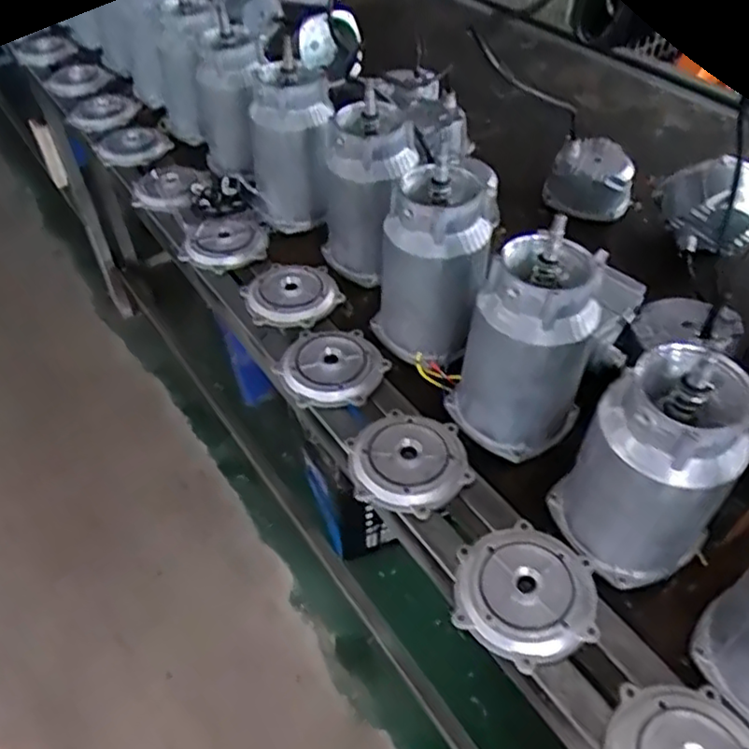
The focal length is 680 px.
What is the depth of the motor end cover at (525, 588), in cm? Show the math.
Edge pixels: (525, 521), (525, 674)
Actual size ≈ 14.1 cm
Size in pixels = 674 - 521 = 153 px
Depth = focal length · actual size / size in pixels = 680 · 14.1 / 153 = 62.7 cm
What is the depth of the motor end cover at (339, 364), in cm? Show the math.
Edge pixels: (273, 369), (389, 369)
Actual size ≈ 14.3 cm
Size in pixels = 389 - 273 = 116 px
Depth = focal length · actual size / size in pixels = 680 · 14.3 / 116 = 83.8 cm
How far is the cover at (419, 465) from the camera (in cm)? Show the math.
Edge pixels: (349, 472), (474, 472)
Actual size ≈ 13.5 cm
Size in pixels = 474 - 349 = 125 px
Depth = focal length · actual size / size in pixels = 680 · 13.5 / 125 = 73.4 cm
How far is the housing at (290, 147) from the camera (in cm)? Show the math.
Edge pixels: (288, 35), (288, 234)
Actual size ≈ 29.1 cm
Size in pixels = 234 - 35 = 199 px
Depth = focal length · actual size / size in pixels = 680 · 29.1 / 199 = 99.4 cm
